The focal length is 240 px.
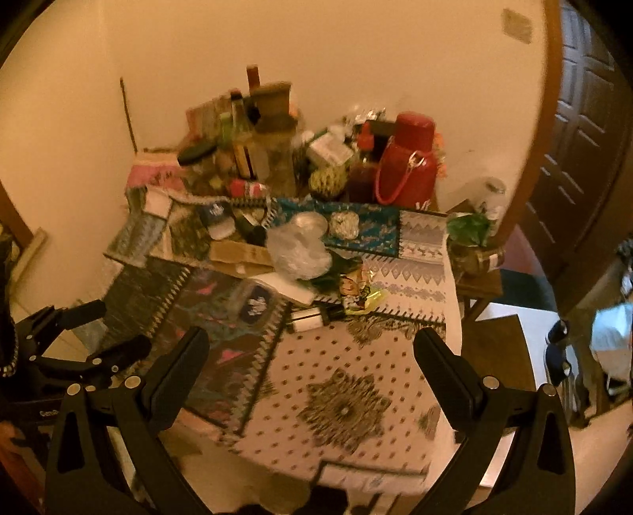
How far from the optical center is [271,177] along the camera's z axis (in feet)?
1.578

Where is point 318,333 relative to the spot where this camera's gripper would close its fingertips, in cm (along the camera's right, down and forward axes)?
(1.1, 5.8, 18.4)

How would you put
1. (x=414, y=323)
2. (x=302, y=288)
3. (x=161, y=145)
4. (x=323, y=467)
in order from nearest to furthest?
(x=323, y=467), (x=414, y=323), (x=302, y=288), (x=161, y=145)

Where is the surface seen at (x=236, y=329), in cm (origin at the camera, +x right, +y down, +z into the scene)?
(-10.4, 9.7, 32.8)

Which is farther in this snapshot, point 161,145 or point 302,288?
point 161,145

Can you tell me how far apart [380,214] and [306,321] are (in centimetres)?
21.5

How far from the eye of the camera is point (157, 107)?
64.7 cm

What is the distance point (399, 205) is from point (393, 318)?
19.1 centimetres

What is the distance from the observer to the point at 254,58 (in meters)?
0.494

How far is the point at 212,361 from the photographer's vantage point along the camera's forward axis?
11.74 inches

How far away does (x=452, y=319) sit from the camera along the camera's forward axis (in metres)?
0.296

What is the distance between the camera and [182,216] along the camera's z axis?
48.8 centimetres

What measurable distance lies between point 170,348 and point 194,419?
4.70 inches

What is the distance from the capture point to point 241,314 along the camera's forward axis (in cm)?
34.3

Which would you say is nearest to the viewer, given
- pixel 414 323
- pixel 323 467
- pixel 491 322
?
pixel 323 467

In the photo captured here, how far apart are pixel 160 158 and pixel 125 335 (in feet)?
1.572

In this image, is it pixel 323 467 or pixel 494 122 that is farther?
pixel 494 122

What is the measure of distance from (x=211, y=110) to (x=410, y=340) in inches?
32.02

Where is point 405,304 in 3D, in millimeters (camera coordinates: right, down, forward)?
(136, 59, 323)

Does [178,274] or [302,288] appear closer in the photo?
[302,288]

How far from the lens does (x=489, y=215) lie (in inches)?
22.65

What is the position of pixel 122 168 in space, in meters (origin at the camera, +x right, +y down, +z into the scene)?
(-0.796, -0.397, 0.754)

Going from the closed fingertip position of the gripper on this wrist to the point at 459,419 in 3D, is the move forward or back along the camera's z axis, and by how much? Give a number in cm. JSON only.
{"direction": "back", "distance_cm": 6.7}

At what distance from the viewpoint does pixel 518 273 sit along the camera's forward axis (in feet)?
3.470

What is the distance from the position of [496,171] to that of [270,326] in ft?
2.486

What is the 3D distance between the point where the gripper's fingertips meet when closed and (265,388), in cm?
19.5

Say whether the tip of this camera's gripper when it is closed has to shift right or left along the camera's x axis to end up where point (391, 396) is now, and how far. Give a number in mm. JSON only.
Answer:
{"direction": "right", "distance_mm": 97}
